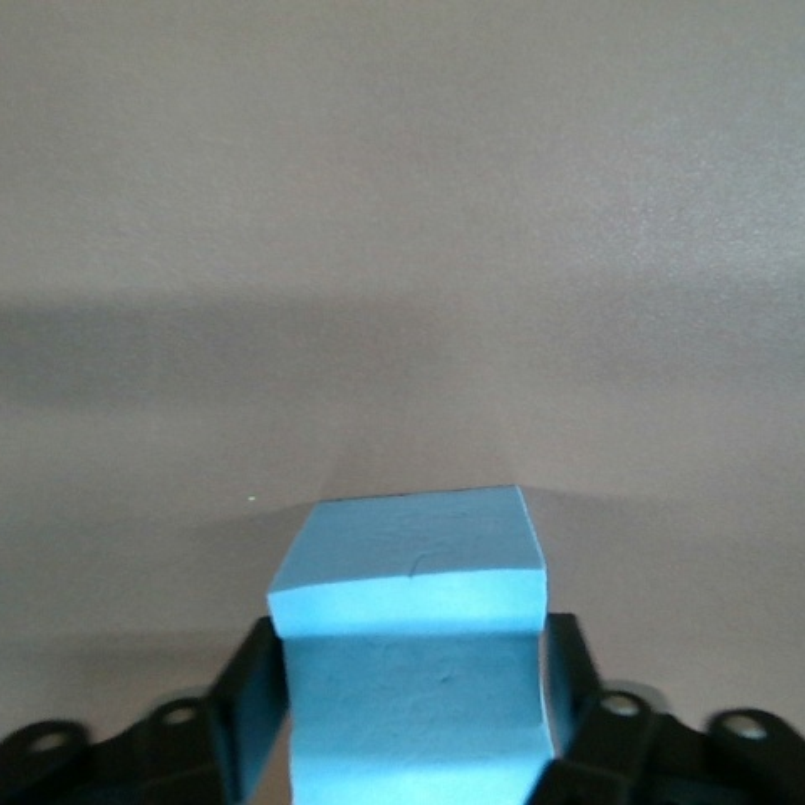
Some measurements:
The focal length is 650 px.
- Is the fingertip distance to the light blue block at column 410, row 671 shorter than 40 millimeters? Write 1 for yes and 0 for no.
= 1
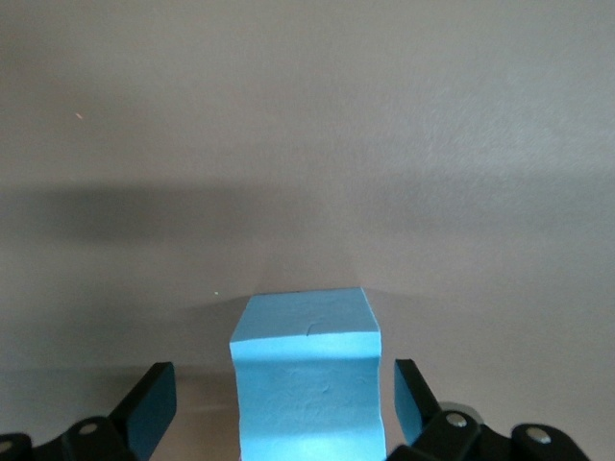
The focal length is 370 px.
- Is the fingertip distance to the single block at column 305, row 336 shorter than 60 millimeters? Write 1 for yes and 0 for no.
= 1
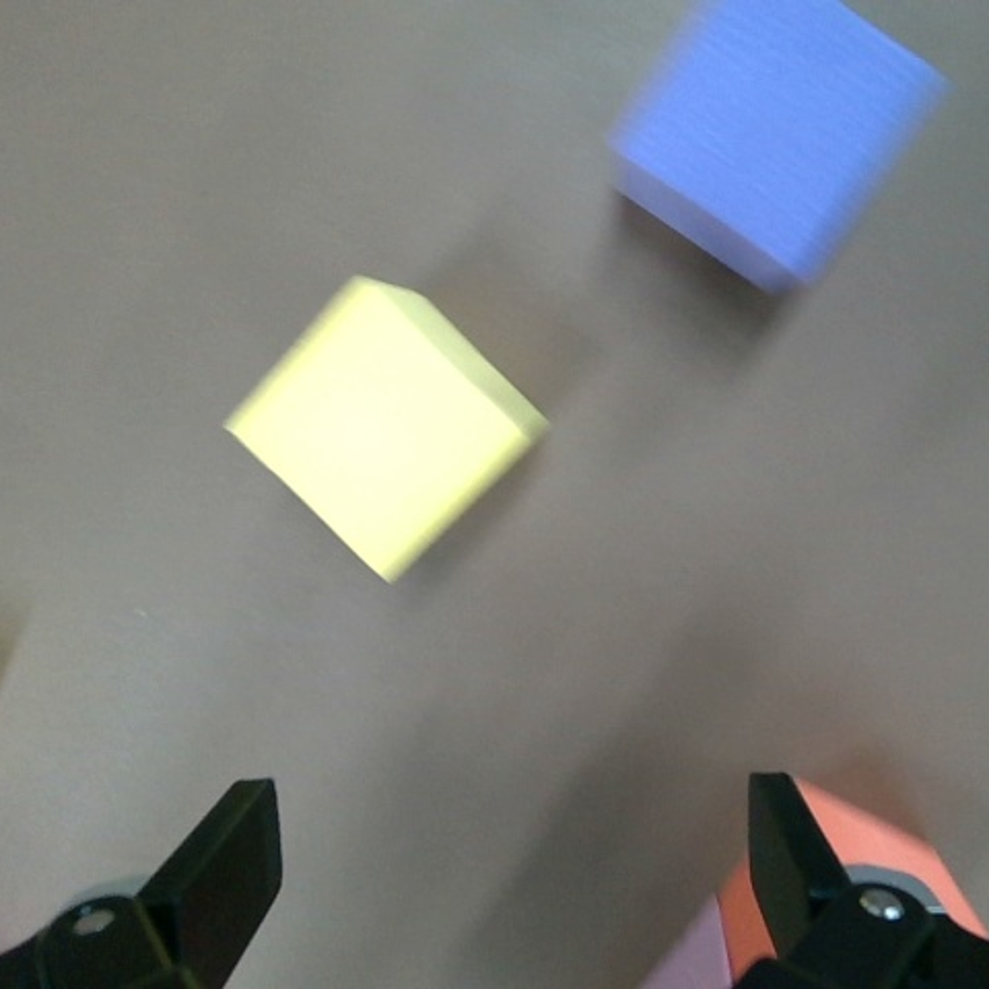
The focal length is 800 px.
- Is the fingertip distance to the purple cube at column 779, row 130 shorter than 400 millimeters? Write 1 for yes and 0 for no.
= 1
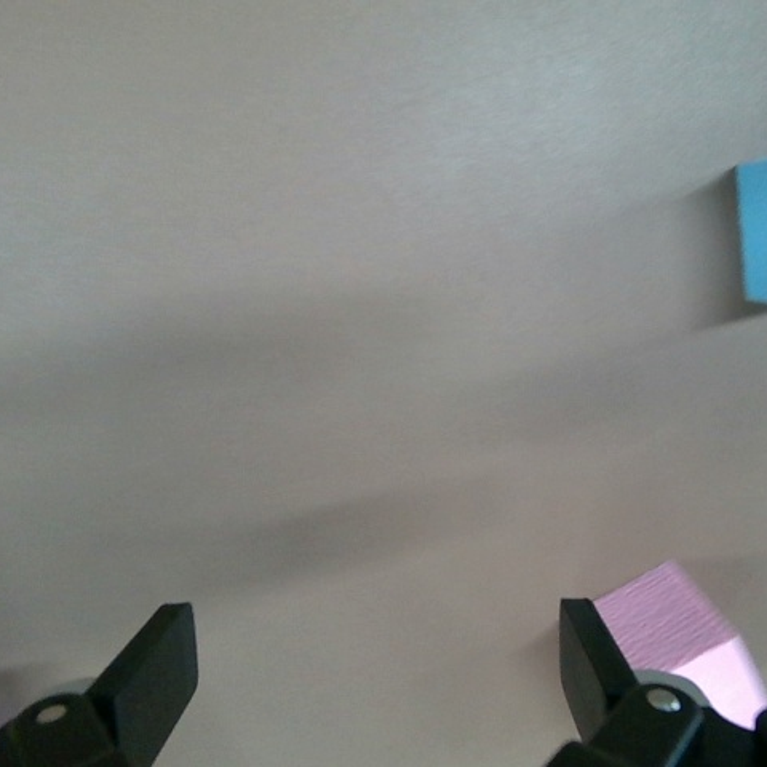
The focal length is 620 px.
- Is the fingertip distance to the pink cube at column 687, row 631 shorter than 90 millimeters? Write 1 for yes and 0 for no.
= 0
